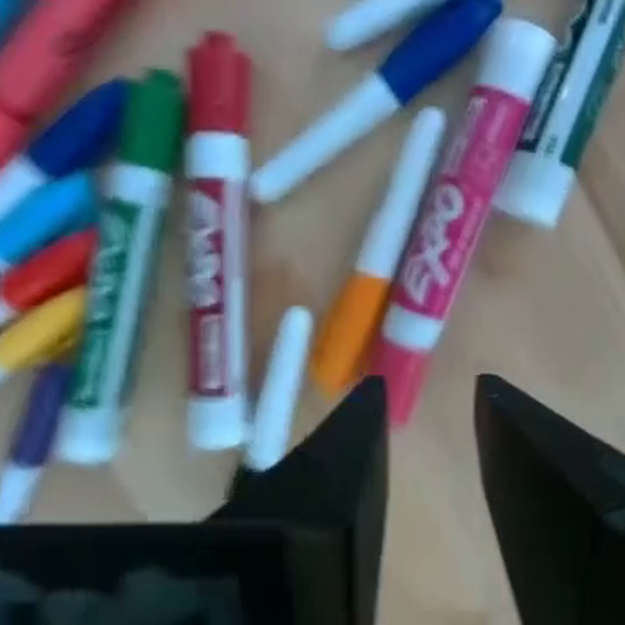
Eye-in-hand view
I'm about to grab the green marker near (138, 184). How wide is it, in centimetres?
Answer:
Roughly 1.6 cm.
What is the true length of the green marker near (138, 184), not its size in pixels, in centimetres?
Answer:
Roughly 12.1 cm.
